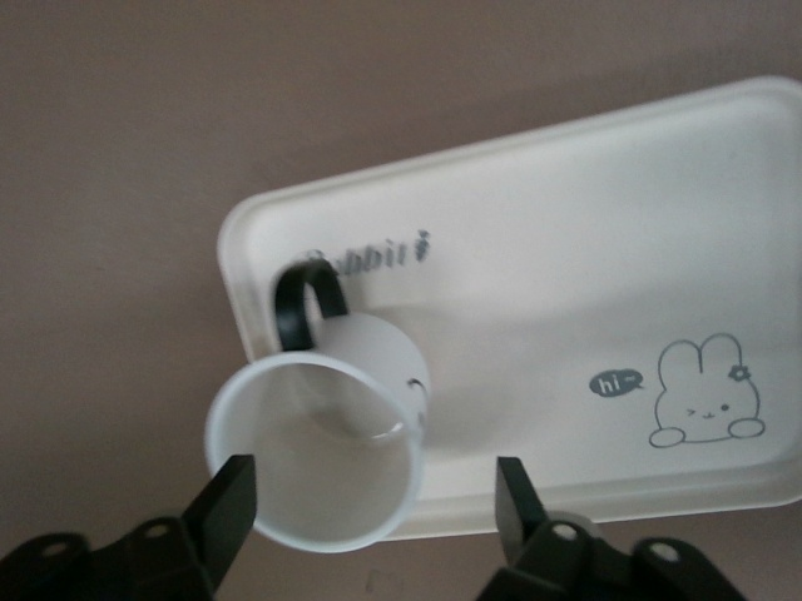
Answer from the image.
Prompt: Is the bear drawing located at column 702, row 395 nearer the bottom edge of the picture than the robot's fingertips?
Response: no

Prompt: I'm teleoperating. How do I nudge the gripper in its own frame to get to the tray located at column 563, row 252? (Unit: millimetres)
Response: right 92, up 82 and forward 96

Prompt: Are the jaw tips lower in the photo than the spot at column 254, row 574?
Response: no

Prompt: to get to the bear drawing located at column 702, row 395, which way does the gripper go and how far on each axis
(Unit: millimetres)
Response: right 171, up 6 and forward 97

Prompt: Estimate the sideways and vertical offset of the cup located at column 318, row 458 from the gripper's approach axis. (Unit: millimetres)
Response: left 37 and down 30

